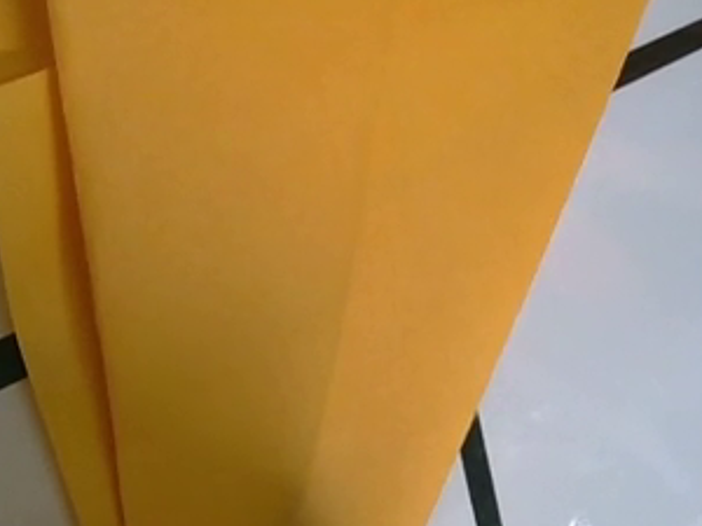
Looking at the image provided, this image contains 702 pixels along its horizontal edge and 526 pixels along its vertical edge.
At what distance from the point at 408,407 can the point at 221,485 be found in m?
0.024

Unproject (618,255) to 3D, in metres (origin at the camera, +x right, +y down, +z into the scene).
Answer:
(0.035, -0.001, 0.123)

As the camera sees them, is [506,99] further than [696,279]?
No

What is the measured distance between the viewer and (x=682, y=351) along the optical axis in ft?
0.446

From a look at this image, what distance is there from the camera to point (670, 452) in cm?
13.8

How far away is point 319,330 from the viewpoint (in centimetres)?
9.2

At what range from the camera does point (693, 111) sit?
5.08 inches

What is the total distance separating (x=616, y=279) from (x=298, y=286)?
0.053 metres

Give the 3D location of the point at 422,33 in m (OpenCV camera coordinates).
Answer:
(0.007, -0.024, 0.096)

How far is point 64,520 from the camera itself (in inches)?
3.18

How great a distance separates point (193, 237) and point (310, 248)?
0.041ft

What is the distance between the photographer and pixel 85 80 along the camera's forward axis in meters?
0.076

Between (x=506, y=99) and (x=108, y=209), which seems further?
(x=506, y=99)

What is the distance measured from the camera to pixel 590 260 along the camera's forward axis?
0.120m

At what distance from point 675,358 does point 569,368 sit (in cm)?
2.4

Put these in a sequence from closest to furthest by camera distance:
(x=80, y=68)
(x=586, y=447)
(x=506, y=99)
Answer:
(x=80, y=68) → (x=506, y=99) → (x=586, y=447)

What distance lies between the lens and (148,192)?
0.262 ft

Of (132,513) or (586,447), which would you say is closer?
(132,513)

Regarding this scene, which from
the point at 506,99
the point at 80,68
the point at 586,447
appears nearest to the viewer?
the point at 80,68

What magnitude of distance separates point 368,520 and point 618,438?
0.046 meters

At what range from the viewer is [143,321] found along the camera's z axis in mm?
81

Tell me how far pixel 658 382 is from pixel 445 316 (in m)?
0.046

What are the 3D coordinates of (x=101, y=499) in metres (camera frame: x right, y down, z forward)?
(-0.022, 0.021, 0.082)
